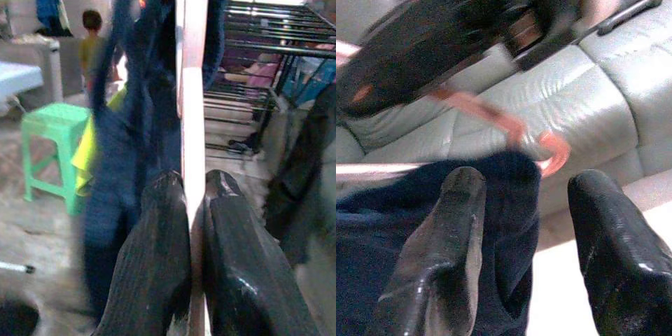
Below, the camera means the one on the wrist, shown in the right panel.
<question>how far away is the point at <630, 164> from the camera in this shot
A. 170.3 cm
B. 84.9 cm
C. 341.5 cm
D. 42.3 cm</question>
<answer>B. 84.9 cm</answer>
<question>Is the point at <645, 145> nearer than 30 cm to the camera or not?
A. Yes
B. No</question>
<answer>B. No</answer>
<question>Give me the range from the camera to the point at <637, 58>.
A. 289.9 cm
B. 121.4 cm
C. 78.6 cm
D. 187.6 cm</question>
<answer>C. 78.6 cm</answer>
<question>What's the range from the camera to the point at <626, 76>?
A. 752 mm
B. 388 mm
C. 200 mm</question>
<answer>A. 752 mm</answer>
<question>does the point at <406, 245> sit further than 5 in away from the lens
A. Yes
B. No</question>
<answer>B. No</answer>
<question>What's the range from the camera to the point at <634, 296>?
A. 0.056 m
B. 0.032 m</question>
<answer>A. 0.056 m</answer>
